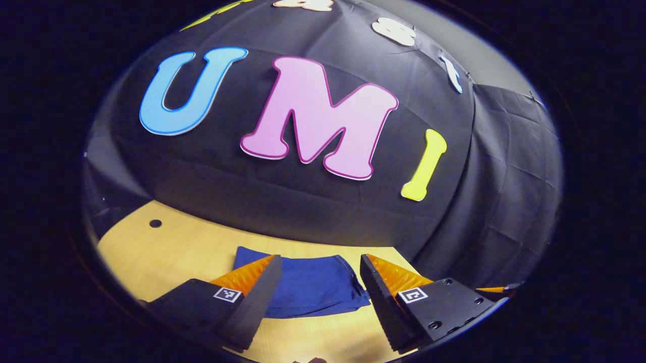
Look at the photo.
Give the 3D distance separating the point at (457,212) and the point at (368,99). Reply in plain English. Straight-line distance, the point at (457,212) to the point at (368,99): 764 millimeters.
How much distance separates the camera from the point at (368,99)? Use a full sentence. The distance between the lens and the point at (368,99) is 380 millimeters.
The point at (457,212) is further than the point at (248,77) by how much? Use a full sentence. Relative to the camera, the point at (457,212) is deeper than the point at (248,77) by 324 millimeters.
Estimate how far from the lens the point at (365,241) is. Use a full sentence. Looking through the camera, the point at (365,241) is about 592 millimeters away.
